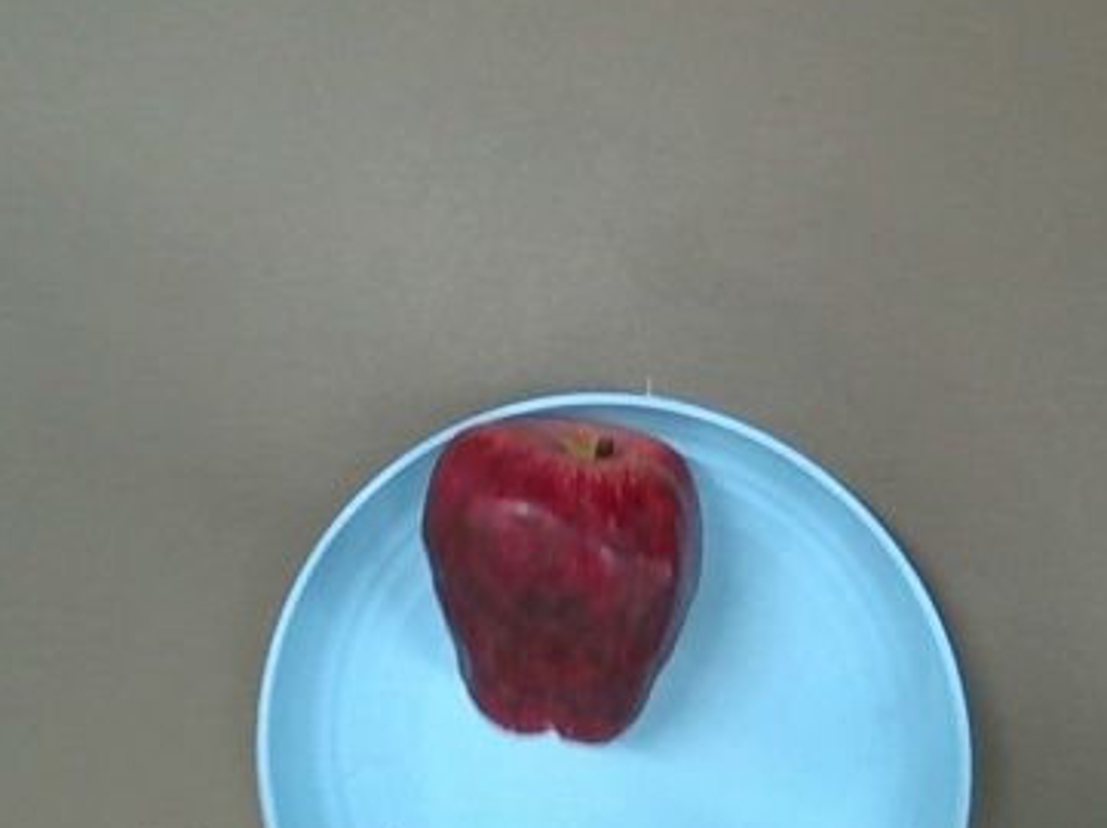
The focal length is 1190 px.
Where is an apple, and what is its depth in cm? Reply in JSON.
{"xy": [559, 522], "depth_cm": 27.2}
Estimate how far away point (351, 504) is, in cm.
33.9
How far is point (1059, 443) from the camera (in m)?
0.331
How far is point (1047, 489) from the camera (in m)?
0.332
